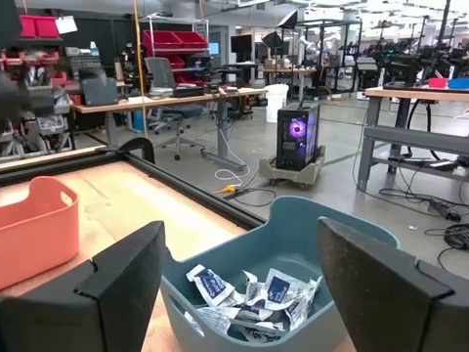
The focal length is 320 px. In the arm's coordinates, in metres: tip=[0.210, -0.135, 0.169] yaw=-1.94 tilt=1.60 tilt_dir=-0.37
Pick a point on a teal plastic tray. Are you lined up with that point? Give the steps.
Teal plastic tray: pixel (277, 245)
Going straight down, the gripper lands: below the image
Offset right in the image ≈ 0.068 m
Offset up in the image ≈ 0.241 m
Image right, in the arm's axes = (cos(yaw), sin(yaw)) = (cos(-1.94), sin(-1.94)) = (-0.361, -0.933)
Image up, in the arm's axes = (-sin(yaw), cos(yaw)) = (0.933, -0.361)
Move = offset right × image right + offset up × image up = 0.068 × (-0.361, -0.933) + 0.241 × (0.933, -0.361) = (0.200, -0.150) m
Goal = tip + move = (0.210, -0.135) + (0.200, -0.150) = (0.410, -0.285) m
Length of the move = √(0.200² + (-0.150)²) = 0.250 m
Lined up (within 0.02 m)? 0.250 ≥ 0.02, so no
